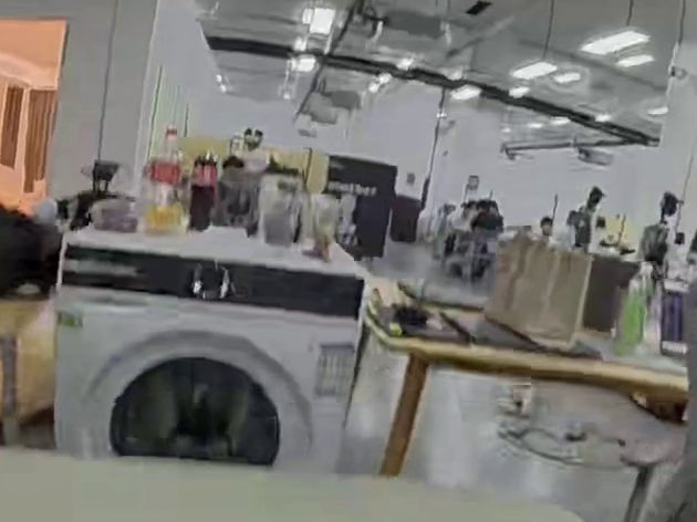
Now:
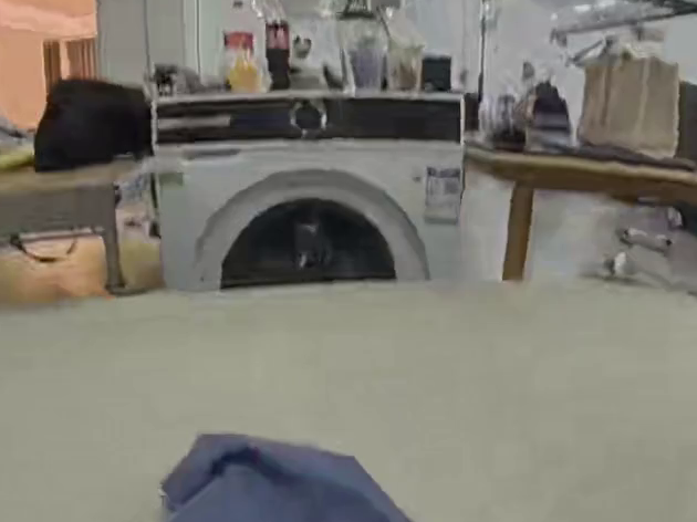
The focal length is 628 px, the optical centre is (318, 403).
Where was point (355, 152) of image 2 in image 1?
[253, 318]
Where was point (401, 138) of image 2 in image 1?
[300, 310]
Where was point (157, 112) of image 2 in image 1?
[66, 252]
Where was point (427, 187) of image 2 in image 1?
[320, 360]
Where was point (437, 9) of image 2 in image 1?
[393, 111]
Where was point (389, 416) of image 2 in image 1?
out of view
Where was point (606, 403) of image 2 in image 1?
out of view
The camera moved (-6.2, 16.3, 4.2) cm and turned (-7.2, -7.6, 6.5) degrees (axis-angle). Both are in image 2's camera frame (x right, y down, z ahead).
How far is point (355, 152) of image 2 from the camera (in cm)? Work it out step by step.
Match in image 1: (253, 318)
Lens distortion: too large to triangulate
Depth by eye ≈ 109.2 cm
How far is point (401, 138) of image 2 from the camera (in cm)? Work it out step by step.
Match in image 1: (300, 310)
Lens distortion: too large to triangulate
Depth by eye ≈ 108.8 cm
